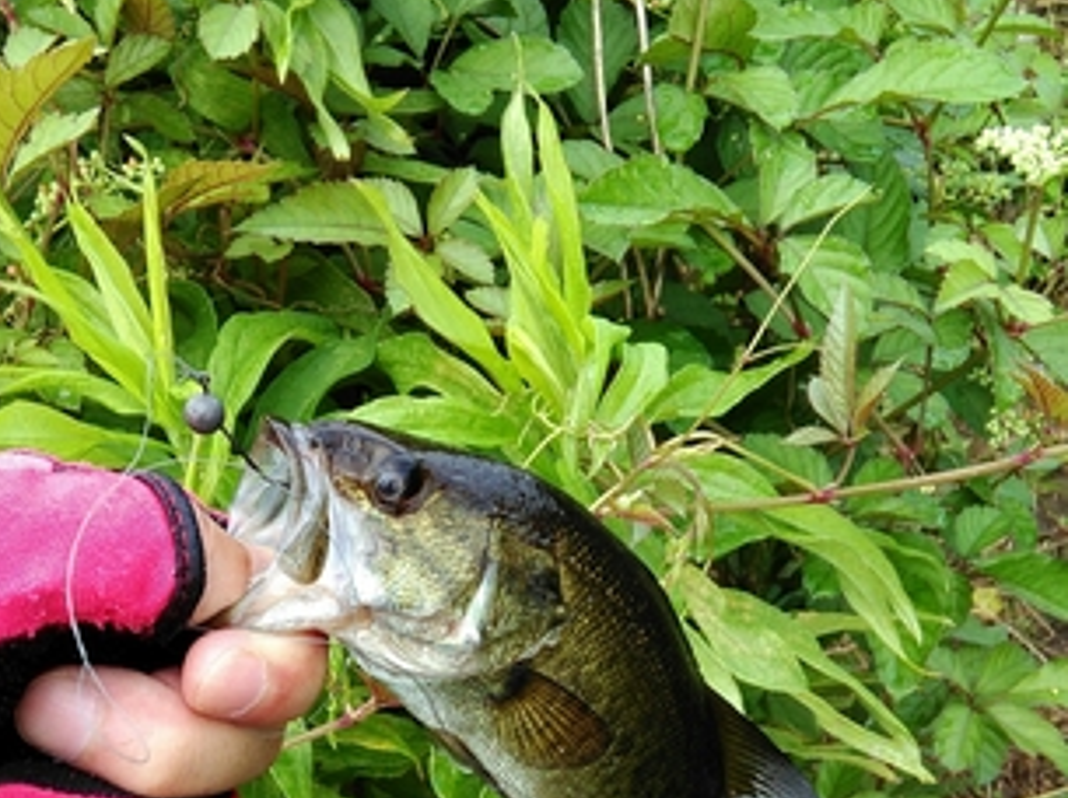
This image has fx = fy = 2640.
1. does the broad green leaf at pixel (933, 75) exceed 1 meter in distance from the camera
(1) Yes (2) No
(2) No
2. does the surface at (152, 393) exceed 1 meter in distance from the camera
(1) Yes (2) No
(2) No
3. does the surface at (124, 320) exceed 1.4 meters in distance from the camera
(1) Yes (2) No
(2) No
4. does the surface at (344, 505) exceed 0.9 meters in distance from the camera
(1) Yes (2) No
(2) No
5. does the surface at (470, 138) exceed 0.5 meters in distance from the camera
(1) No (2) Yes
(2) Yes
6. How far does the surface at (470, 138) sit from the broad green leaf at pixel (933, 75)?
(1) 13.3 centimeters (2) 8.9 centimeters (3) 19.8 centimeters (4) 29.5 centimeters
(1) 13.3 centimeters
